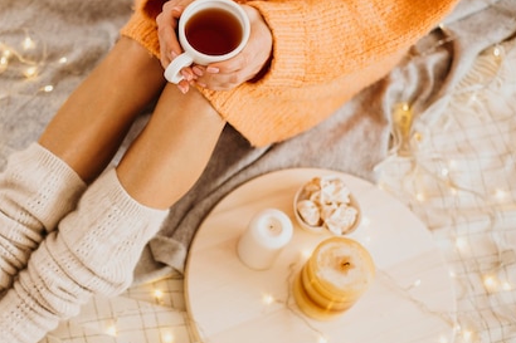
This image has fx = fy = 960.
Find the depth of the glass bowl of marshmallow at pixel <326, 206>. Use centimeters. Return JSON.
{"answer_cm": 126.7}
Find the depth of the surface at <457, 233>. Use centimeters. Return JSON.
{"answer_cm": 137.7}
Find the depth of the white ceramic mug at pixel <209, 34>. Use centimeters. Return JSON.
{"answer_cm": 108.2}
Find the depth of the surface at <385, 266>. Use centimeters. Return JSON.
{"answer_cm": 128.2}
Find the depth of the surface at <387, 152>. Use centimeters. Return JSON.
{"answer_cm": 140.6}
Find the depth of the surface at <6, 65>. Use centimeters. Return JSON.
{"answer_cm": 144.0}
